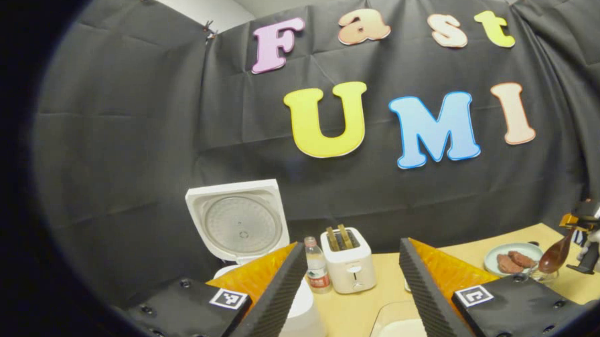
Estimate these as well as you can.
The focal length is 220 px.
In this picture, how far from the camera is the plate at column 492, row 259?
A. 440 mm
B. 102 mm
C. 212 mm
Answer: A.
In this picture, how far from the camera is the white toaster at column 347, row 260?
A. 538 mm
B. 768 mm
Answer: A.
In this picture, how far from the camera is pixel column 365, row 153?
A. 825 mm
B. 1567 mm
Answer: A.
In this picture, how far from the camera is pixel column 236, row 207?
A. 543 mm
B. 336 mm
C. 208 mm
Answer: A.
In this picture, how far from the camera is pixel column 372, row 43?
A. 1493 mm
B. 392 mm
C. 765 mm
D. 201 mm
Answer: C.
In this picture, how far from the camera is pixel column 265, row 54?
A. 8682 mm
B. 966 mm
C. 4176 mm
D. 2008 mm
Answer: B.
